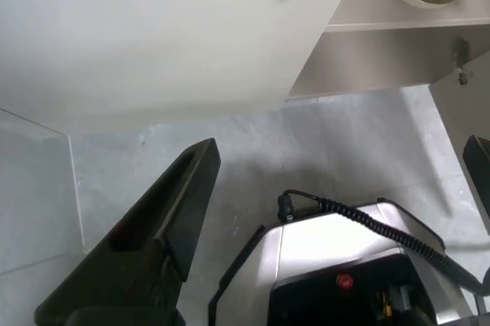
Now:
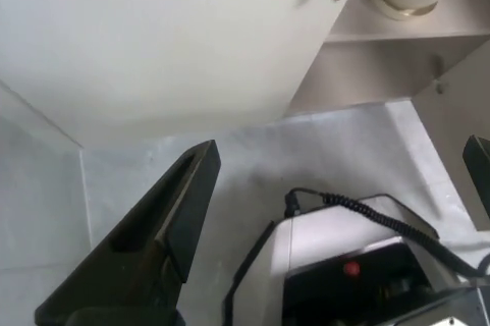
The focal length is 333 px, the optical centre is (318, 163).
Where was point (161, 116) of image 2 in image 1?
[144, 108]
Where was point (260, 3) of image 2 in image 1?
out of view
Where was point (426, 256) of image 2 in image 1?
[427, 268]
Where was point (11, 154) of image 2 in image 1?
out of view
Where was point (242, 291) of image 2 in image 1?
[227, 299]
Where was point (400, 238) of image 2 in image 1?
[401, 250]
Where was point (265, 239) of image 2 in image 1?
[254, 245]
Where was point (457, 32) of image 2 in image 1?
[488, 19]
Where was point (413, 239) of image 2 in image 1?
[414, 251]
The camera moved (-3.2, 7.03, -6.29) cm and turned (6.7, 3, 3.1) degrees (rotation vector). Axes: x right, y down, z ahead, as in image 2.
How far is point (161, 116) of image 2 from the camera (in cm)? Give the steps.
In image 1: (144, 108)
Lens distortion: small
Without the rotation = (144, 108) rotated by (-6.7, -3, -3.1) degrees = (121, 156)
Disparity in x = 121 - 161 = -40 px
Pixels from centre = 121 - 318 = -197 px
Depth = (focal length * move right - pixels from centre * move ahead) / disparity = (333 * (-3.2) - (-197) * (-6.29)) / (-40) = (-1065.6 - 1239.13) / (-40) = -2304.73 / (-40) = 57.6 cm
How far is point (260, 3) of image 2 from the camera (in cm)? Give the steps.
In image 1: out of view, so can't triangulate
Depth by eye ≈ 35.9 cm
